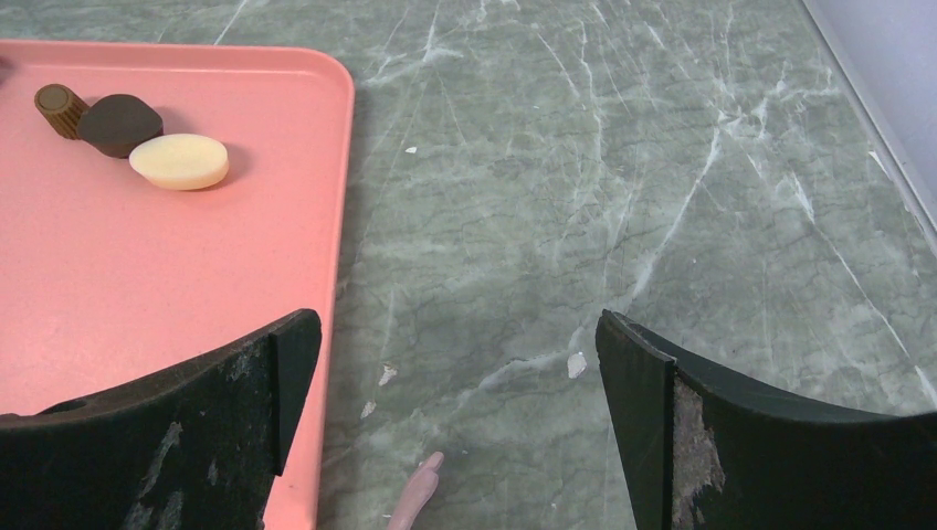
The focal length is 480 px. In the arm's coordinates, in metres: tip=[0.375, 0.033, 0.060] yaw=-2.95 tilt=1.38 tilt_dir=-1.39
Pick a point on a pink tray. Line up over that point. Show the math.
Pink tray: pixel (147, 271)
Going straight down, the gripper lands at: (456, 372)
Gap right in the picture ~ -0.134 m
Gap up in the picture ~ 0.039 m
Picture right, in the arm's axes = (cos(yaw), sin(yaw)) = (cos(-2.95), sin(-2.95)) = (-0.982, -0.190)
Picture up, in the arm's axes = (-sin(yaw), cos(yaw)) = (0.190, -0.982)
Move = gap right * picture right + gap up * picture up = -0.134 * (-0.982, -0.190) + 0.039 * (0.190, -0.982) = (0.139, -0.013) m
Target = tip + move = (0.375, 0.033) + (0.139, -0.013) = (0.514, 0.020) m
Distance to move = sqrt(0.139**2 + (-0.013)**2) = 0.140 m
Already lined up (within 0.02 m)? 0.140 >= 0.02, so no
